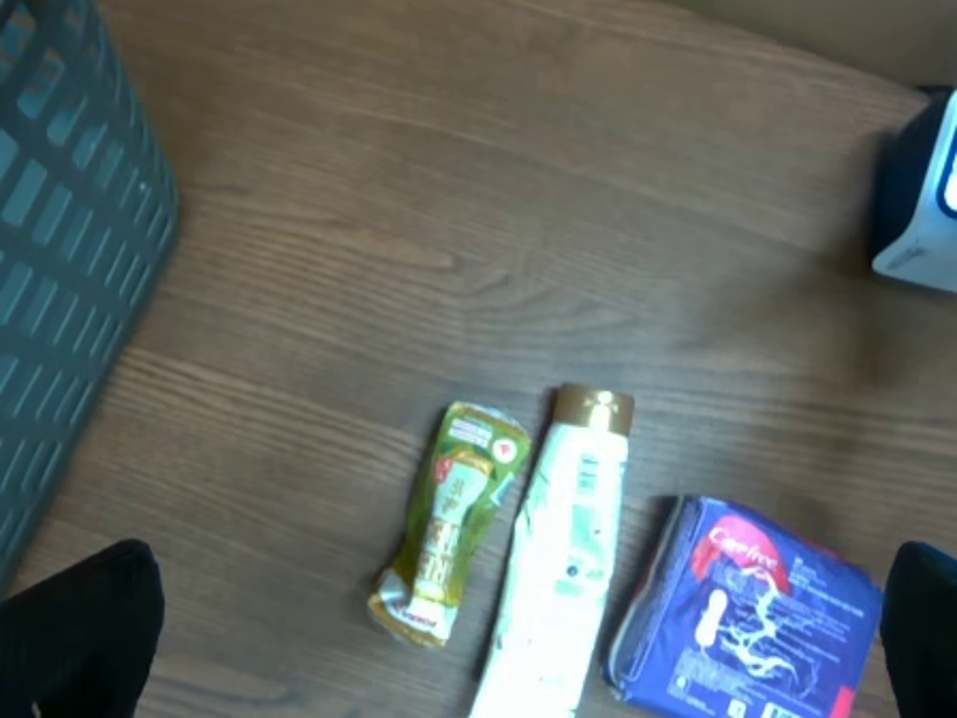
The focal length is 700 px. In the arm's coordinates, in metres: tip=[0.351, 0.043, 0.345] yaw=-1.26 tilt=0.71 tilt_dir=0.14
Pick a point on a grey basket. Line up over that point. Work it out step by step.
Grey basket: pixel (3, 195)
Where the gripper would land: (433, 522)
Gap right in the picture ≈ -0.167 m
Gap up in the picture ≈ 0.120 m
Picture right, in the arm's axes = (cos(yaw), sin(yaw)) = (cos(-1.26), sin(-1.26)) = (0.306, -0.952)
Picture up, in the arm's axes = (-sin(yaw), cos(yaw)) = (0.952, 0.306)
Move = gap right * picture right + gap up * picture up = -0.167 * (0.306, -0.952) + 0.120 * (0.952, 0.306) = (0.063, 0.196) m
New position = tip + move = (0.351, 0.043) + (0.063, 0.196) = (0.414, 0.239) m
Distance to move = sqrt(0.063^2 + 0.196^2) = 0.206 m
Lined up before the move (within 0.02 m)? 0.206 >= 0.02, so no
